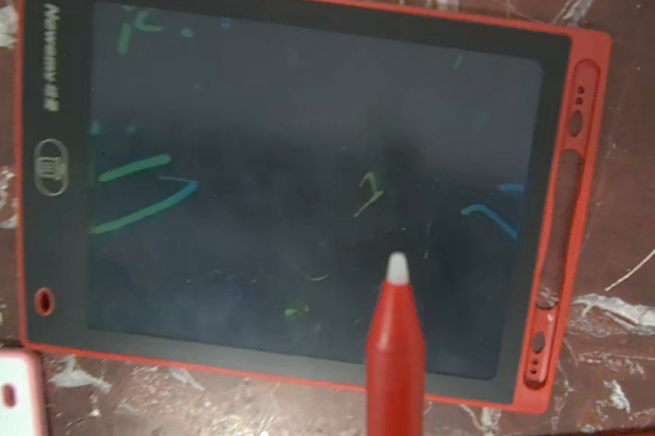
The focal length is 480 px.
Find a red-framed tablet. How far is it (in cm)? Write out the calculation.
Position in the image: (257, 137)
Edge pixels: (17, 150), (584, 224)
Apparent size = √((584 - 17)² + (224 - 150)²) = 572 px
Actual size ≈ 22.6 cm
Depth = focal length · actual size / apparent size = 480 · 22.6 / 572 = 19.0 cm
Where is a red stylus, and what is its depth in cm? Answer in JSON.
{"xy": [395, 358], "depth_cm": 8.3}
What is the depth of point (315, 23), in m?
0.18
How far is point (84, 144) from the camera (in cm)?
18.9
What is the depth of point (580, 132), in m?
0.19
